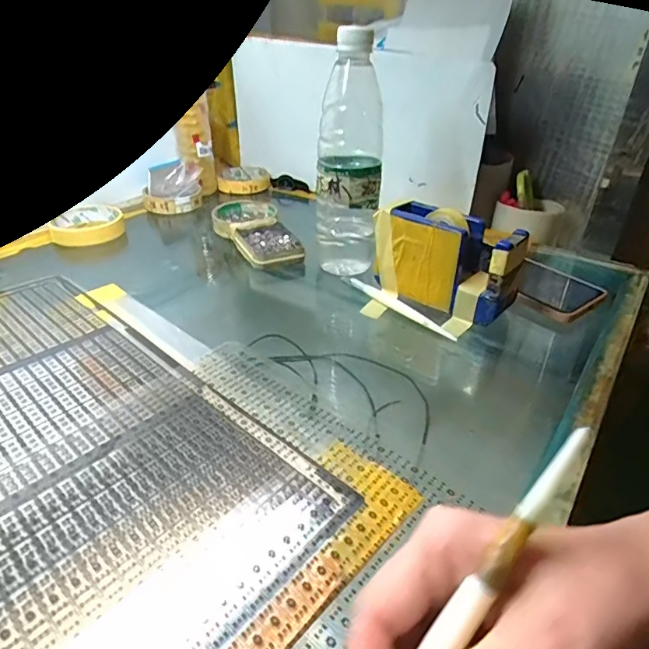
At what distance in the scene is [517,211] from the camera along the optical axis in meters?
0.614

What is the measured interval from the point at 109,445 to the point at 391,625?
21.2 centimetres

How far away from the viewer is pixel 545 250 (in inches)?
23.43

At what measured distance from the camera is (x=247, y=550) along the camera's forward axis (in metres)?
0.241

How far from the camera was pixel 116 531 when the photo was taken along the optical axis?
0.249m

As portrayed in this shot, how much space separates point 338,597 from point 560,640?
0.364ft

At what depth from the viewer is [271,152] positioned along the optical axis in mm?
820

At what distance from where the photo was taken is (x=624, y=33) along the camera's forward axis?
542 millimetres

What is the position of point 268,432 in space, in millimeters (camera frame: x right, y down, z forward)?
(-36, 69, 311)

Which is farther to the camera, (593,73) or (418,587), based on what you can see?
(593,73)

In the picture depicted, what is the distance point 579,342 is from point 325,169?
0.411 m

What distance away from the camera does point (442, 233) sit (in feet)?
1.392

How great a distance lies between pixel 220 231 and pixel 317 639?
500 mm

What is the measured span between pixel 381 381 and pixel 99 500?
0.411 m

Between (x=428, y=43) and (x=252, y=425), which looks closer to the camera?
(x=252, y=425)

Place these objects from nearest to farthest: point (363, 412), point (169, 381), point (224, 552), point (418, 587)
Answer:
point (418, 587), point (224, 552), point (169, 381), point (363, 412)

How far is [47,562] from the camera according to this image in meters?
0.235

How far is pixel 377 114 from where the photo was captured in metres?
0.464

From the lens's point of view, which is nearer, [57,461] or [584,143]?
[57,461]

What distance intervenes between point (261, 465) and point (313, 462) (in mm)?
31

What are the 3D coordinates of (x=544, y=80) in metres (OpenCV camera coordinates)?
(0.297, -0.330, 0.653)

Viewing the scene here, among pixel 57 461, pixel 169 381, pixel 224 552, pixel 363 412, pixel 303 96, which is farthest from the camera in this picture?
pixel 303 96

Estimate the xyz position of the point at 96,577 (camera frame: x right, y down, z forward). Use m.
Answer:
(-0.108, 0.120, 0.229)
